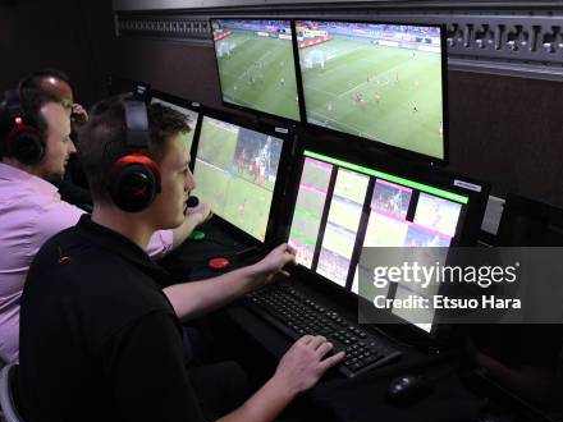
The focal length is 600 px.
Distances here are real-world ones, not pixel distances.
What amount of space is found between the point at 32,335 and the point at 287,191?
834mm

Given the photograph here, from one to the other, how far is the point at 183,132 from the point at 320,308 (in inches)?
21.8

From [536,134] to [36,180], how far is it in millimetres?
1447

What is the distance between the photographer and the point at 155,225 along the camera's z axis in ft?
4.19

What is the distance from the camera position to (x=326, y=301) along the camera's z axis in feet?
5.09

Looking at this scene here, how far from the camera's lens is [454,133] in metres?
1.72

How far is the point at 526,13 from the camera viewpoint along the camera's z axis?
1.42 metres

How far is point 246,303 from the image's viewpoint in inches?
62.2

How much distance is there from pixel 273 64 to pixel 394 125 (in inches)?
22.6

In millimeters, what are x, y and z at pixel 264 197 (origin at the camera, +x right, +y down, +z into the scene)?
(-53, -42, 1838)

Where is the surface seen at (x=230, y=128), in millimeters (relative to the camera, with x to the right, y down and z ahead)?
(-170, -278, 2004)

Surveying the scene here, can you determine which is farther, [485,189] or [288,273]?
[288,273]

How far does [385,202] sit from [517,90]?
18.6 inches

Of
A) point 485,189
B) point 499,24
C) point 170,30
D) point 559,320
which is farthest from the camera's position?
point 170,30

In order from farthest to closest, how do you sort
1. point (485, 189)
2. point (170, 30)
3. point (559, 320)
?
1. point (170, 30)
2. point (485, 189)
3. point (559, 320)

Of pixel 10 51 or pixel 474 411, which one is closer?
pixel 474 411

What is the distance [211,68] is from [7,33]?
1.48m

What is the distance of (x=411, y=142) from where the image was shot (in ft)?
4.81

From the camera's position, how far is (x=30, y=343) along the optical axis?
1109 millimetres

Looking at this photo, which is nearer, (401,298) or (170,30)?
(401,298)

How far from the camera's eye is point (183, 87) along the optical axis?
3.30 metres

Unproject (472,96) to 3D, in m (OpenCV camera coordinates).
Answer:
(0.53, -0.32, 1.64)

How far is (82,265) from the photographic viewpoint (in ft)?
3.62
